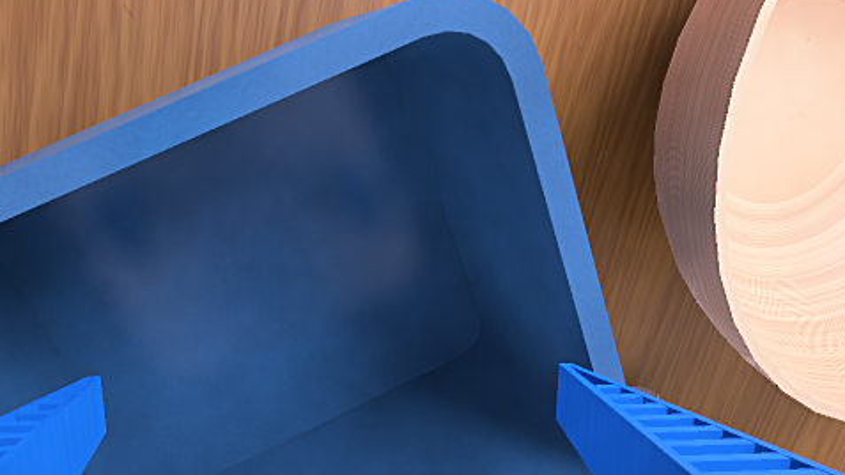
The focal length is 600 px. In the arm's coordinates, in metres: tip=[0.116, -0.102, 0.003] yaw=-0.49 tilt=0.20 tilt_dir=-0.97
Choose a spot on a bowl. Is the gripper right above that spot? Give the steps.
Bowl: pixel (803, 135)
Spot straight below the gripper: (293, 292)
Offset right in the image ≈ 0.200 m
Offset up in the image ≈ 0.044 m
Image right, in the arm's axes = (cos(yaw), sin(yaw)) = (cos(-0.49), sin(-0.49)) = (0.882, -0.471)
Image up, in the arm's axes = (-sin(yaw), cos(yaw)) = (0.471, 0.882)
Move = offset right × image right + offset up × image up = 0.200 × (0.882, -0.471) + 0.044 × (0.471, 0.882) = (0.197, -0.055) m
Goal = tip + move = (0.116, -0.102) + (0.197, -0.055) = (0.313, -0.157) m
Distance to move = √(0.197² + (-0.055)²) = 0.205 m
Lined up (within 0.02 m)? 0.205 ≥ 0.02, so no
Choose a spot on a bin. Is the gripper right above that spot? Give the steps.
Bin: pixel (252, 277)
Spot straight below the gripper: (293, 292)
Offset right in the image ≈ -0.014 m
Offset up in the image ≈ 0.006 m
Image right, in the arm's axes = (cos(yaw), sin(yaw)) = (cos(-0.49), sin(-0.49)) = (0.882, -0.471)
Image up, in the arm's axes = (-sin(yaw), cos(yaw)) = (0.471, 0.882)
Move = offset right × image right + offset up × image up = -0.014 × (0.882, -0.471) + 0.006 × (0.471, 0.882) = (-0.010, 0.012) m
Goal = tip + move = (0.116, -0.102) + (-0.010, 0.012) = (0.106, -0.090) m
Distance to move = √((-0.010)² + 0.012²) = 0.016 m
Lined up (within 0.02 m)? 0.016 < 0.02, so yes
